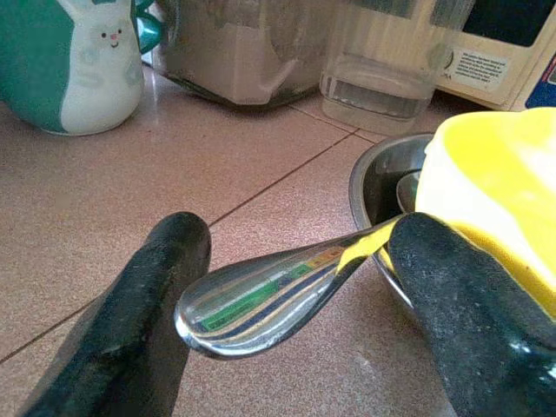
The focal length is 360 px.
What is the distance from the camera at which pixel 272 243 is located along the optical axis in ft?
0.527

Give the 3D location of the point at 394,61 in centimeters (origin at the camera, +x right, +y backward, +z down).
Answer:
(8.0, -24.4, -10.5)

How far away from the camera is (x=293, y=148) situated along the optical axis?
0.756 ft

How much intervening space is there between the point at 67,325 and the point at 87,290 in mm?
15

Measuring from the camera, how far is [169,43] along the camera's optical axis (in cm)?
24.1

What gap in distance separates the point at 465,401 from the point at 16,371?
0.126 m

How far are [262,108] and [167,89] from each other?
0.082m

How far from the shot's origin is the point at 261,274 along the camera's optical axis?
77 millimetres

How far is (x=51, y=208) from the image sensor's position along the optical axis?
0.532 ft

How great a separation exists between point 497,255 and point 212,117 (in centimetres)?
20.7

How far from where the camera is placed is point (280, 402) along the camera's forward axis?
10.8cm

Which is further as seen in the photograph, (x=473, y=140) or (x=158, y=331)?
(x=473, y=140)

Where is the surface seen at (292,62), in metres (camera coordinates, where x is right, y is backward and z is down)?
(0.008, -0.237, -0.101)

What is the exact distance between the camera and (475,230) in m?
0.091

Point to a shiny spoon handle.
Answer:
(268, 291)

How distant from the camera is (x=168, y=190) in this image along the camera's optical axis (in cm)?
18.2

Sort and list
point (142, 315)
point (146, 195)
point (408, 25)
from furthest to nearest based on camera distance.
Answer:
point (408, 25) > point (146, 195) > point (142, 315)

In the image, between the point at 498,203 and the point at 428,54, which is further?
the point at 428,54

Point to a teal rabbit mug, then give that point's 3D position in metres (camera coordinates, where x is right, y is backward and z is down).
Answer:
(69, 61), at (-0.104, -0.170, -0.074)
